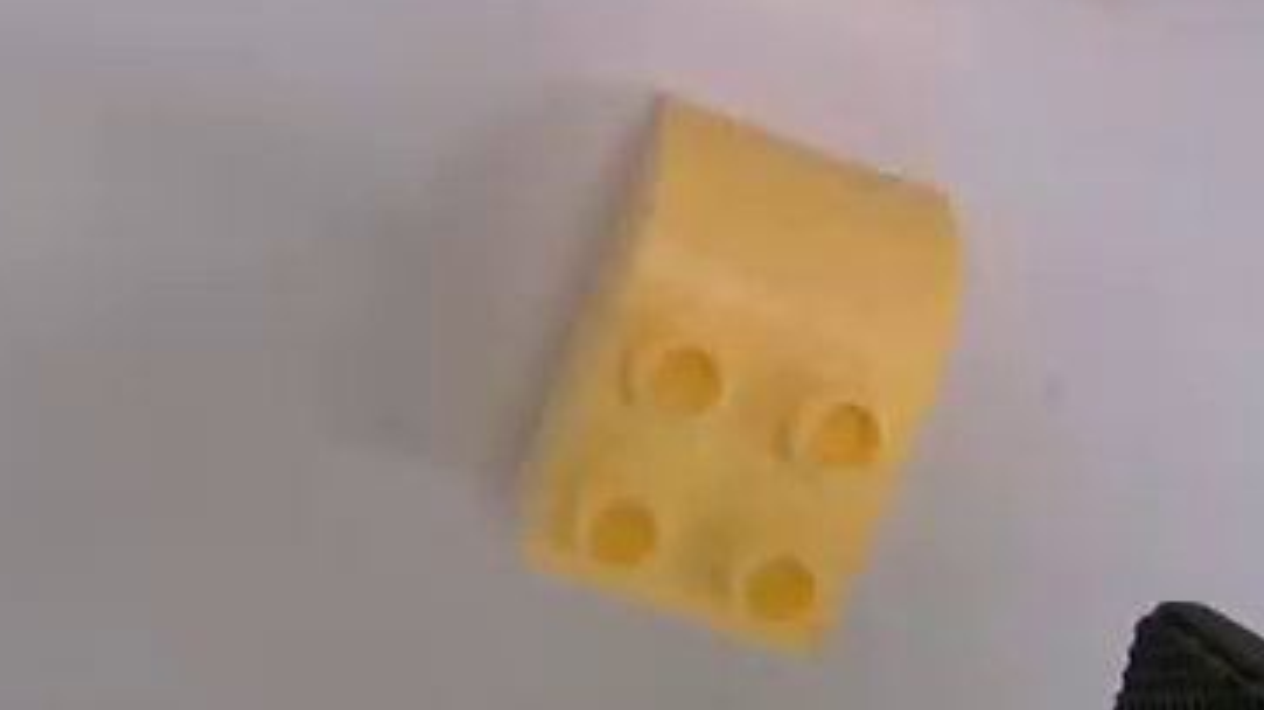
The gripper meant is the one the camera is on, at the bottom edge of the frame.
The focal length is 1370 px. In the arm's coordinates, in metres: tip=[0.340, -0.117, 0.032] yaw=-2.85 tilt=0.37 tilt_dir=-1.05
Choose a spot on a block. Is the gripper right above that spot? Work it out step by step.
Block: pixel (737, 382)
Spot straight below the gripper: (514, 434)
Offset right in the image ~ 0.023 m
Offset up in the image ~ 0.012 m
Image right, in the arm's axes = (cos(yaw), sin(yaw)) = (cos(-2.85), sin(-2.85)) = (-0.958, -0.287)
Image up, in the arm's axes = (-sin(yaw), cos(yaw)) = (0.287, -0.958)
Move = offset right * image right + offset up * image up = 0.023 * (-0.958, -0.287) + 0.012 * (0.287, -0.958) = (-0.019, -0.018) m
Goal = tip + move = (0.340, -0.117) + (-0.019, -0.018) = (0.321, -0.135) m
Distance to move = sqrt((-0.019)**2 + (-0.018)**2) = 0.026 m
Lined up (within 0.02 m)? 0.026 >= 0.02, so no
